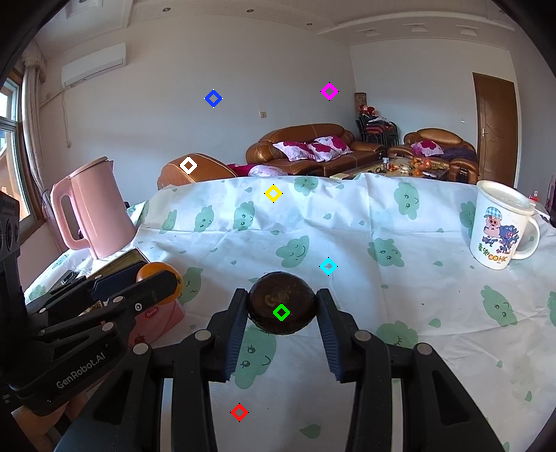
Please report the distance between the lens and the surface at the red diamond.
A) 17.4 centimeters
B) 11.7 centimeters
B
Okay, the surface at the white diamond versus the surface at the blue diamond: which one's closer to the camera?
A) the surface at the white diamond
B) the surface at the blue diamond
A
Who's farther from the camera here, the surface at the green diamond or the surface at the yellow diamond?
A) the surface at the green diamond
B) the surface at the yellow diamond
B
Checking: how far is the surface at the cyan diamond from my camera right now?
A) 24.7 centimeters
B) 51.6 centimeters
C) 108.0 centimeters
A
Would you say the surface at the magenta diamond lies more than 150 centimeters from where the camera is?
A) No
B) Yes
B
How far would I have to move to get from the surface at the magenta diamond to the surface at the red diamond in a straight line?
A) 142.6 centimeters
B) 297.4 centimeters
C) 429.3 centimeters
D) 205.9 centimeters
C
